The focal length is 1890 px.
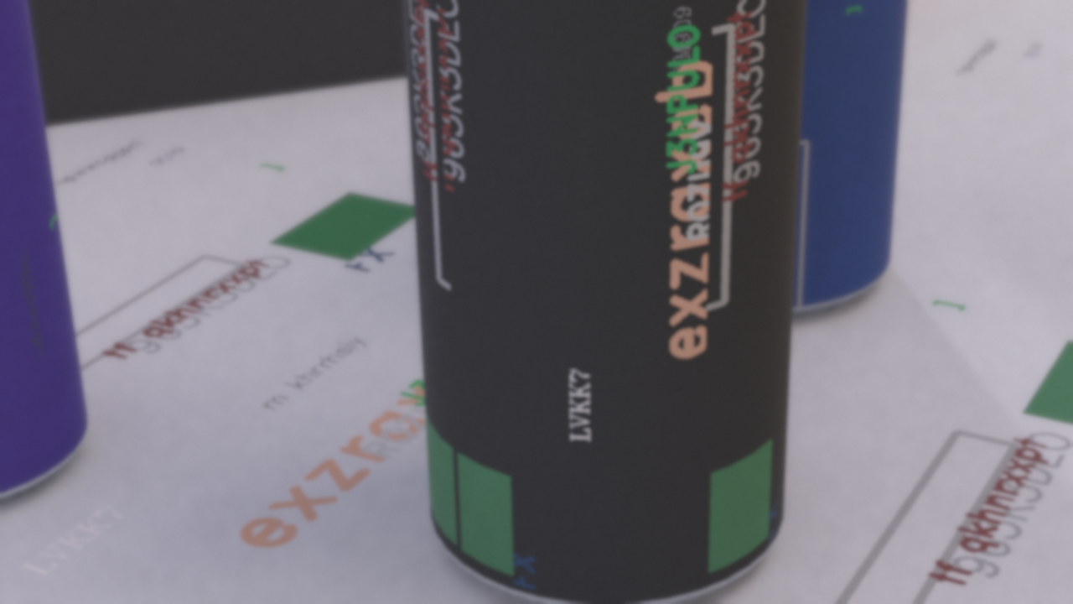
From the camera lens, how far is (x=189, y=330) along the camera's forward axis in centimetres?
43.1

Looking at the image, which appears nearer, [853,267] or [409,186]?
[853,267]

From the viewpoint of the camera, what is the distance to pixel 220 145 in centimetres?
53.4

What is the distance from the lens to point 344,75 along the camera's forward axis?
575 mm

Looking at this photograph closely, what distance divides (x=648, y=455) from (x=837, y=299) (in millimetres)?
129

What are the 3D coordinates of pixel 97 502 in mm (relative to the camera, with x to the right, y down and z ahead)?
(-85, 39, 366)

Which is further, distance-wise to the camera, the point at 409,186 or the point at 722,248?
the point at 409,186

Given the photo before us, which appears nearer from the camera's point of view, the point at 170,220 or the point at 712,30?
the point at 712,30

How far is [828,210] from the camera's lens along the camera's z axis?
41.6cm

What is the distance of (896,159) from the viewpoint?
1.420 ft

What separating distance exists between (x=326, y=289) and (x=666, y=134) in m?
0.18

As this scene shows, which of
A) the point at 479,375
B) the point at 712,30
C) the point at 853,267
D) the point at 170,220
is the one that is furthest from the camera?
the point at 170,220

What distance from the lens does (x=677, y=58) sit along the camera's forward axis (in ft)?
0.92

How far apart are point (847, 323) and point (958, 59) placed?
0.19 m

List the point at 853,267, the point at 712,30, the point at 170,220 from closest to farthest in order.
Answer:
the point at 712,30 < the point at 853,267 < the point at 170,220

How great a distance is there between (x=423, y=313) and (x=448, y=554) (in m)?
0.05

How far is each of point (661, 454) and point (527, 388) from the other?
0.03 m

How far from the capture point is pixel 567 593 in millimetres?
324

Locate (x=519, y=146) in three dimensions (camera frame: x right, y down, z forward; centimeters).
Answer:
(-0.3, -2.4, 29.0)

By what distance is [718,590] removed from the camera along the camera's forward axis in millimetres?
336

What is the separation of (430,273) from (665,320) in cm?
4.2

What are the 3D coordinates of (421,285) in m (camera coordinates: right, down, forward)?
(-0.020, -0.003, 0.324)

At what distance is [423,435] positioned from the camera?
1.268ft
